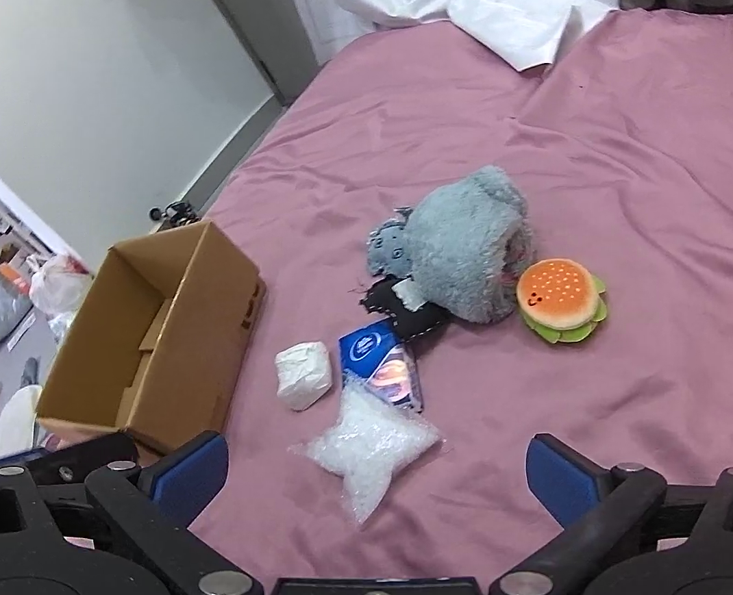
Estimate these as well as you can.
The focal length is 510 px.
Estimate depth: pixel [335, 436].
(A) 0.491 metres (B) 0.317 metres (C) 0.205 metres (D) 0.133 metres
(B) 0.317 metres
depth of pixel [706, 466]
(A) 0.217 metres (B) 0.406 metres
(A) 0.217 metres
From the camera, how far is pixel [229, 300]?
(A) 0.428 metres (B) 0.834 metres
(A) 0.428 metres
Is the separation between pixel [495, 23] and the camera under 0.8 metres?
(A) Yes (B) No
(A) Yes
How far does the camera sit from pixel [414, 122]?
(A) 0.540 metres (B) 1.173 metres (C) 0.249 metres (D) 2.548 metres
(A) 0.540 metres
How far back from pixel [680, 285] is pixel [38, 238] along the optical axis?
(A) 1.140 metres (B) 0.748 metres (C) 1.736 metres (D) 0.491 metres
(A) 1.140 metres
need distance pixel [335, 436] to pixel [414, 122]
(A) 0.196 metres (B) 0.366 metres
(B) 0.366 metres
